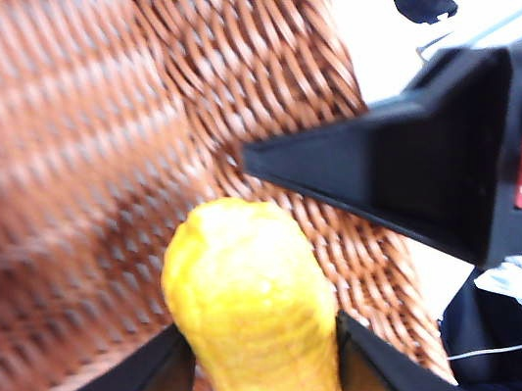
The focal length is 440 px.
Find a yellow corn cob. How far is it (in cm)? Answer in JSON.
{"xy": [254, 314], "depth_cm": 13.3}
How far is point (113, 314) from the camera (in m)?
0.188
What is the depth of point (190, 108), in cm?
20.2
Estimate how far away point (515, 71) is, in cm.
15.2
